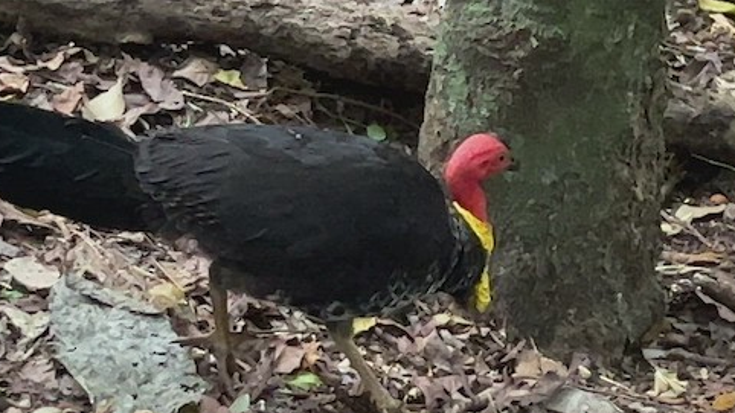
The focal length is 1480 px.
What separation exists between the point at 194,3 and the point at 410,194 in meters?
1.62

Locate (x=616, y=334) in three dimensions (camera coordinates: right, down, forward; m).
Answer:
(0.66, 0.34, 3.90)

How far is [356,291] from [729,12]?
298 cm

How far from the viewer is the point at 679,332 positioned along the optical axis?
4104mm

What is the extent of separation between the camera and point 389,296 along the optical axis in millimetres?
3170

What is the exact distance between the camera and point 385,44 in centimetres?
454

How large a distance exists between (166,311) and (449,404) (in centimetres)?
73

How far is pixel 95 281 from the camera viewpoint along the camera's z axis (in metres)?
3.65

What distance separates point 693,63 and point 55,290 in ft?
8.72

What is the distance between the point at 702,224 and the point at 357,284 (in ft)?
6.20

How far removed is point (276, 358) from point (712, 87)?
7.04 ft

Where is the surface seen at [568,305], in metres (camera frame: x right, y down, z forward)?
(0.52, 0.26, 3.84)

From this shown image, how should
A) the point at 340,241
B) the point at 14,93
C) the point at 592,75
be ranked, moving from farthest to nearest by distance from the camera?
1. the point at 14,93
2. the point at 592,75
3. the point at 340,241

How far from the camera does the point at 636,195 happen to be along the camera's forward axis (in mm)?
3802

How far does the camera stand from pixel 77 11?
4518mm

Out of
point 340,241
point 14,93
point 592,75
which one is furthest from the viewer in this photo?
point 14,93

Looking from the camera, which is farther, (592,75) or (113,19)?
(113,19)

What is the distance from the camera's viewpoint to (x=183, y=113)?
4.43 metres

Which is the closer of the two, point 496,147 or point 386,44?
point 496,147

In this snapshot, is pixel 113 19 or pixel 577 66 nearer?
pixel 577 66

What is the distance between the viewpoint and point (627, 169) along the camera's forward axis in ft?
12.3

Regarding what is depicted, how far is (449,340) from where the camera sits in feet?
12.6

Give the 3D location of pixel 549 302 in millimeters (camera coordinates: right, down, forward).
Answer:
(475, 250, 3838)
